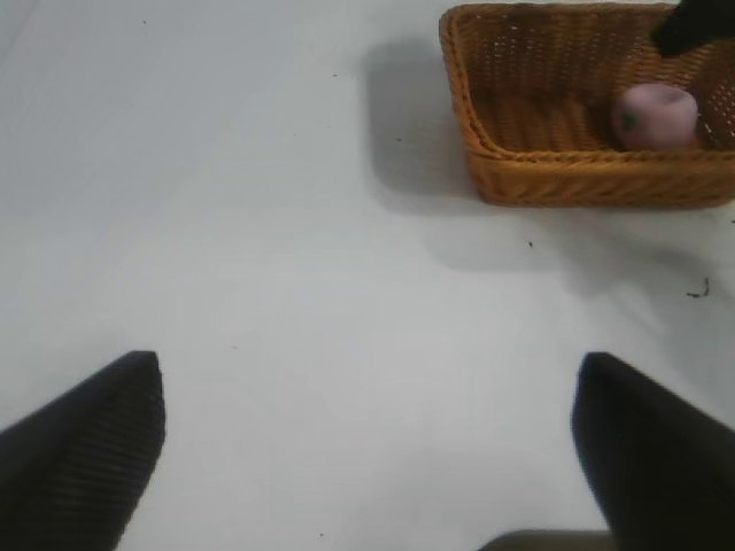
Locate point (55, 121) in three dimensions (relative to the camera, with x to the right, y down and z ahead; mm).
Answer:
(-244, -106, 457)

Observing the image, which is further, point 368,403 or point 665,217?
point 665,217

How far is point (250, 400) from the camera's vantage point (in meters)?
0.338

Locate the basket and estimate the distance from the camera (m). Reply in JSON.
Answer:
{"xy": [574, 177], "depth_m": 0.391}

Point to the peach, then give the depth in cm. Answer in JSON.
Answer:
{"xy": [655, 115], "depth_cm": 43.8}

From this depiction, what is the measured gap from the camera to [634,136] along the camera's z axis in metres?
0.452

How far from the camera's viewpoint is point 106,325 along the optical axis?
360 millimetres

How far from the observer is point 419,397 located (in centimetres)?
34.7

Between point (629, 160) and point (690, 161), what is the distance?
41 millimetres

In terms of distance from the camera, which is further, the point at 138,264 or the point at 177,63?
the point at 177,63

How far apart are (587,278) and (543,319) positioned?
0.049 metres

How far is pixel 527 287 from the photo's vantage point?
1.307 feet

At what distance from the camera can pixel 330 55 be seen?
1.738 feet

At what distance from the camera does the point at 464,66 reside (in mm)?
438

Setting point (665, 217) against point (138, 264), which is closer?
point (138, 264)

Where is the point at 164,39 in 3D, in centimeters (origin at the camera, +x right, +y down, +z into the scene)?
(-18.4, -19.4, 52.4)

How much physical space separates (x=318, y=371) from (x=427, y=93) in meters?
0.273

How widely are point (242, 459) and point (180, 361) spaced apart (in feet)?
0.235

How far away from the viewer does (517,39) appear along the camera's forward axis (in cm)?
47.3
